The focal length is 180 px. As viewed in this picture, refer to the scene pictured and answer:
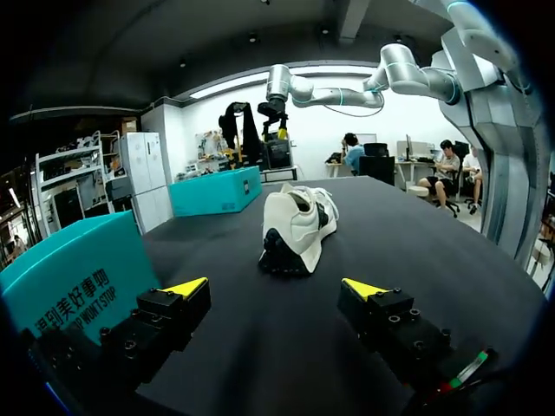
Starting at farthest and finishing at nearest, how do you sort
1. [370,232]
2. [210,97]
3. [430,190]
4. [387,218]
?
[210,97], [430,190], [387,218], [370,232]

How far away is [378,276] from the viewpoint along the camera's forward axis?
0.220 m

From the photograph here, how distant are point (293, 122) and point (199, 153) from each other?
79.84 inches

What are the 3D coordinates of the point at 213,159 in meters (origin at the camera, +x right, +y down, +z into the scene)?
(-1.259, -1.079, 3.452)

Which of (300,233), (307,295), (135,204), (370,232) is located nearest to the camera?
(307,295)

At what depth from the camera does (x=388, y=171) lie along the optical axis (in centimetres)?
184.4

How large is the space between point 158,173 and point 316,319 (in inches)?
142.24

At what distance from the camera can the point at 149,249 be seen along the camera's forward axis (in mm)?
401

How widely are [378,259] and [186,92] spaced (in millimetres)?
4150

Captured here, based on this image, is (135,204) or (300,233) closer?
(300,233)

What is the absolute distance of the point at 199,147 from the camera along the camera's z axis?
11.419 feet

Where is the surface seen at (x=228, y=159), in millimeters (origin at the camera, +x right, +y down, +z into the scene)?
(-855, -960, 3128)

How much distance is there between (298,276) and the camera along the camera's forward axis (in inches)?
10.12

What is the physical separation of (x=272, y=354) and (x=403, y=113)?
4080 millimetres

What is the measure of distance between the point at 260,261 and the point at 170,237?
33.9 centimetres

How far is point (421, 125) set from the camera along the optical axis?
253.7 cm

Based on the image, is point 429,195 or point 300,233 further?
point 429,195

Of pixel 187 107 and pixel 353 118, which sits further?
pixel 187 107

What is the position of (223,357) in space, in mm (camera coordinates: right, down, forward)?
(-52, 143, 133)

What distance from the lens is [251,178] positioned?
793mm

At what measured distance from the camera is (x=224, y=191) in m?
0.616

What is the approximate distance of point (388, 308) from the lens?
6.1cm

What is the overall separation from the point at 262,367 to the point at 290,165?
294.6 cm
